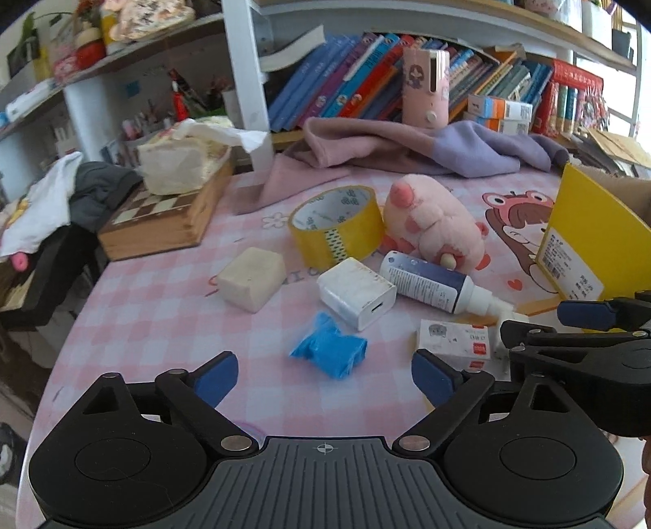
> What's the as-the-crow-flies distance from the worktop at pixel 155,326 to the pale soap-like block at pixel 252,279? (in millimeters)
112
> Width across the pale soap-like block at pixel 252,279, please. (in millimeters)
62
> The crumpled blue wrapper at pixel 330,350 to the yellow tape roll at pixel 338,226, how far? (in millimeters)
108
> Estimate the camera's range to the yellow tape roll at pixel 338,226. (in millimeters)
255
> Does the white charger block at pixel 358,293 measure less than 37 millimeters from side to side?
no
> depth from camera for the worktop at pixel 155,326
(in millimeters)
257
